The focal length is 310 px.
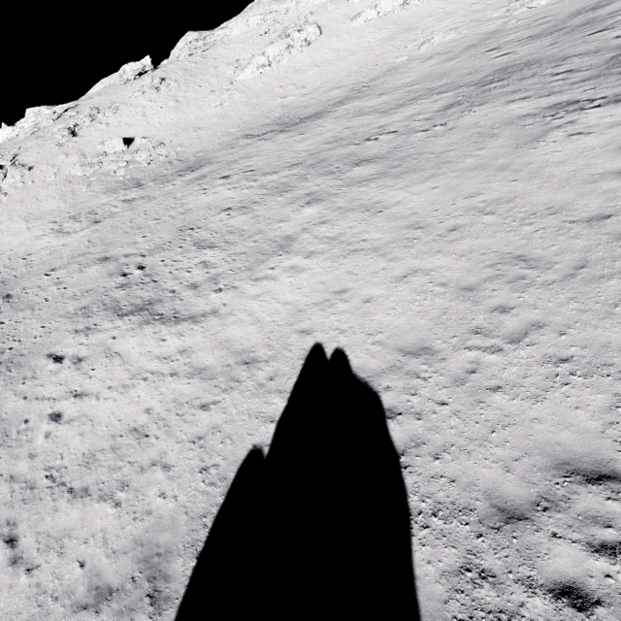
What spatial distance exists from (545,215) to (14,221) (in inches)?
1668

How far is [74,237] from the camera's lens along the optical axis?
2422cm

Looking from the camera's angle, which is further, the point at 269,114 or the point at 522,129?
the point at 269,114

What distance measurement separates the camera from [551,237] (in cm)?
936

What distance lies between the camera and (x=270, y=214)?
56.5 feet

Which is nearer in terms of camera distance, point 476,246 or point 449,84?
point 476,246

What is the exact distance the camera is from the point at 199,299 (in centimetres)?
1425

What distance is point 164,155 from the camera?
32.8 meters

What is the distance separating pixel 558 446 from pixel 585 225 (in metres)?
6.81

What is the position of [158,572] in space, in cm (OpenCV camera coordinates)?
(-347, 599, 709)

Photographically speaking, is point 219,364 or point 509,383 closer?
point 509,383

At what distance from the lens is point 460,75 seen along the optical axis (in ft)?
75.3

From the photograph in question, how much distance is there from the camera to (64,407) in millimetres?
11898

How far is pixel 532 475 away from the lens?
5.87 metres

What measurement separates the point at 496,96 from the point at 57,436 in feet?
84.9

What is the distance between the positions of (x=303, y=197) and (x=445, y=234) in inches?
344

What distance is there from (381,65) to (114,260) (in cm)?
3287

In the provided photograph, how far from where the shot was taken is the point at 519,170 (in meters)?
12.0

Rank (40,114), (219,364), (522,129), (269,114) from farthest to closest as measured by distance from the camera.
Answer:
1. (40,114)
2. (269,114)
3. (522,129)
4. (219,364)

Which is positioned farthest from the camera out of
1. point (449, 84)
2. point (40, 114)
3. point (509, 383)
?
point (40, 114)

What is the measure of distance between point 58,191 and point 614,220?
4260cm

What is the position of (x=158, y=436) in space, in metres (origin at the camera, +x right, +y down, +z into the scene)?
(-4.83, 4.00, 9.88)

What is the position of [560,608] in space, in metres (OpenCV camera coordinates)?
(3.75, 4.48, 4.66)
